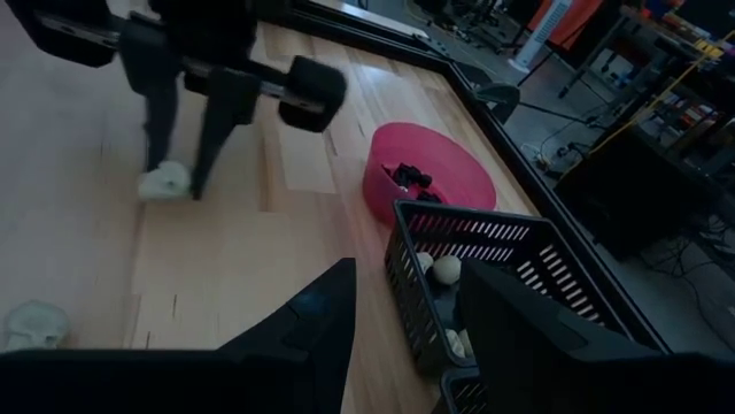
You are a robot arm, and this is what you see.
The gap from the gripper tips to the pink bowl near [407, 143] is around 26 cm.
